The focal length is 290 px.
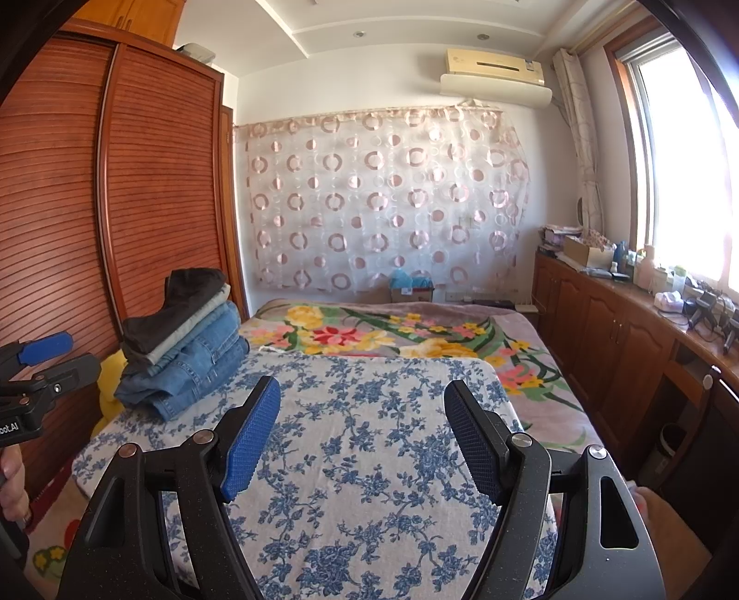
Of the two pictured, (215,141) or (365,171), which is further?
(365,171)

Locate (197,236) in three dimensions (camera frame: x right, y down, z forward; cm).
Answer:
(-77.1, -32.7, 115.1)

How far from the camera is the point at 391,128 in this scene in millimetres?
1825

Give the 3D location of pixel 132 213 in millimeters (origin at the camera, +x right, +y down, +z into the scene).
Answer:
(-837, -338, 751)

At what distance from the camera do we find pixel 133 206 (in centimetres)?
75.0

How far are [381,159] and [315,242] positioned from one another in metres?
0.836

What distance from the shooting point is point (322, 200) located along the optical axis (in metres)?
2.098

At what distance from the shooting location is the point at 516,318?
1365 mm

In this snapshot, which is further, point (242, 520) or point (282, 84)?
point (282, 84)

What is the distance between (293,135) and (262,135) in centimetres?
29.2

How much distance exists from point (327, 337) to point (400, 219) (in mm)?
1195

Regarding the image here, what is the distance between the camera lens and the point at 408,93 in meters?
1.711

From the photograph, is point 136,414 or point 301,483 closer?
point 301,483

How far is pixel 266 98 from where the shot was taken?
6.169 ft

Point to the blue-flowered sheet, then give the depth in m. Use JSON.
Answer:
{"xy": [370, 439], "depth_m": 0.365}

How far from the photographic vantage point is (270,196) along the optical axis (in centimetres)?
214.6

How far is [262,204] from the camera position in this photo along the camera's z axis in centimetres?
217.5

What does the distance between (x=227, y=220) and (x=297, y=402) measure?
49.94 inches
